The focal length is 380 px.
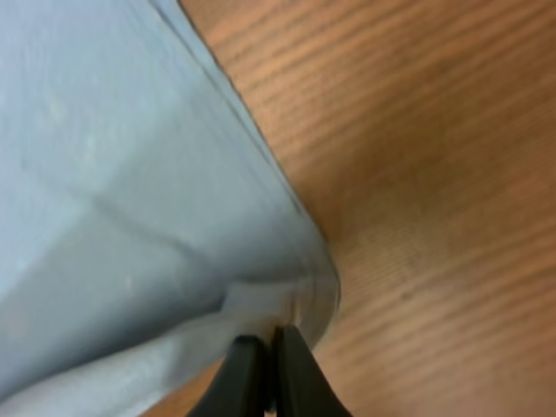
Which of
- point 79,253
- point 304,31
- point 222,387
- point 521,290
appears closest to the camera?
point 222,387

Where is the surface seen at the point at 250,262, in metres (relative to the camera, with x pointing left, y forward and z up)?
(0.016, 0.215, -0.031)

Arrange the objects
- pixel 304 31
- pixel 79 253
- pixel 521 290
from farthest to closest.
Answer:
1. pixel 79 253
2. pixel 521 290
3. pixel 304 31

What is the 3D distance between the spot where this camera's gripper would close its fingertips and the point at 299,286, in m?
0.12

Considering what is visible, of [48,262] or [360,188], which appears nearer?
[360,188]

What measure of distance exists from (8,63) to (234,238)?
156mm

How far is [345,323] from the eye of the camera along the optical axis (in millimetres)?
219

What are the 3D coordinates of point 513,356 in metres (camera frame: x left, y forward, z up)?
(-0.133, 0.213, -0.083)

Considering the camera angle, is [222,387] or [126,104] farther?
[126,104]

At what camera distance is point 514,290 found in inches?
7.99

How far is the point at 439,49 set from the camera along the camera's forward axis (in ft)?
0.58

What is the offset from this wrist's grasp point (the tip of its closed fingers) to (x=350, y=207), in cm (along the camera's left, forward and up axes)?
(-4.1, 10.6, 3.5)

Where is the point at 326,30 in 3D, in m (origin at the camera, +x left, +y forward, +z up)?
(-0.023, 0.179, 0.085)

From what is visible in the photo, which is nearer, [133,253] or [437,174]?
[437,174]

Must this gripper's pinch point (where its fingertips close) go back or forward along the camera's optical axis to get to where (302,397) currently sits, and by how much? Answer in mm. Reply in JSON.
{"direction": "back", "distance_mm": 36}

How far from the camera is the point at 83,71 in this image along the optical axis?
196 mm

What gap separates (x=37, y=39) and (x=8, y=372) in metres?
0.22

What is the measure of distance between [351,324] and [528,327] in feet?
0.31

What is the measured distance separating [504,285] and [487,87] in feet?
0.34

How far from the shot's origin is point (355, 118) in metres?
0.19

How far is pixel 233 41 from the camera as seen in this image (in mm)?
184

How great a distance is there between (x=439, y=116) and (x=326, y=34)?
6.8 cm

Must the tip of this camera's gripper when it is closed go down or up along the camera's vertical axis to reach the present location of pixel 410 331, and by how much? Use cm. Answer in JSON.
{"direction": "down", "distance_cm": 3.6}

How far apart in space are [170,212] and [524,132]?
0.609ft

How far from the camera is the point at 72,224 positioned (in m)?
0.22

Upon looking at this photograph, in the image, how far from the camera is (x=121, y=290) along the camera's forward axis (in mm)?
229

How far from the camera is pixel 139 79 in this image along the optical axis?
0.19 metres
